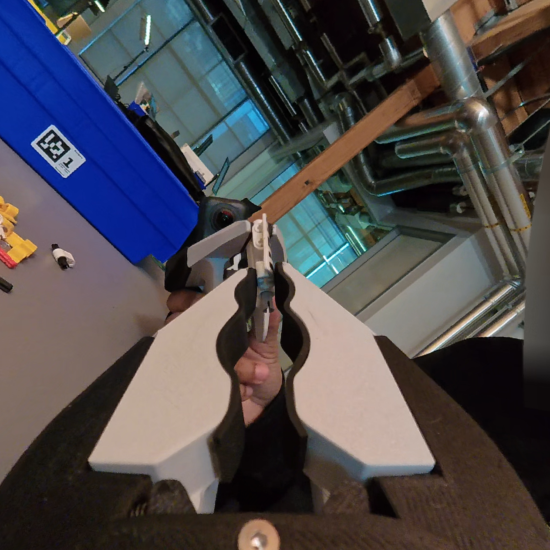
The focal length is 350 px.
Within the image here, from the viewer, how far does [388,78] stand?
3.773 meters

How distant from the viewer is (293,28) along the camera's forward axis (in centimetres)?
415.7

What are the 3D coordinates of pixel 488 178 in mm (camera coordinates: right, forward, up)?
(1491, 2574, 654)

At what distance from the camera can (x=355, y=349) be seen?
91 mm

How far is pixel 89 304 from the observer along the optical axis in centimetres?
25.0

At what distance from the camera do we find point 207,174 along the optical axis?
269.2 cm

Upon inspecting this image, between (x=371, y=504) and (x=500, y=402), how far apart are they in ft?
0.920

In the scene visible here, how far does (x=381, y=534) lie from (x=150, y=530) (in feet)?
0.110

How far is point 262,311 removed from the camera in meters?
0.185

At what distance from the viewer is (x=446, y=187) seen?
3780 millimetres

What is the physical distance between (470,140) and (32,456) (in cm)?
294.7

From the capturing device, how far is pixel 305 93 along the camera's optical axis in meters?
5.181

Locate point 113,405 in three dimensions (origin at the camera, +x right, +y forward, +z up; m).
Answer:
(-0.035, 0.072, -0.028)

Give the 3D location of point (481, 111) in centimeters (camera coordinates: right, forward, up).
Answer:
(128.9, 233.7, 100.3)

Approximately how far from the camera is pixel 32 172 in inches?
13.58
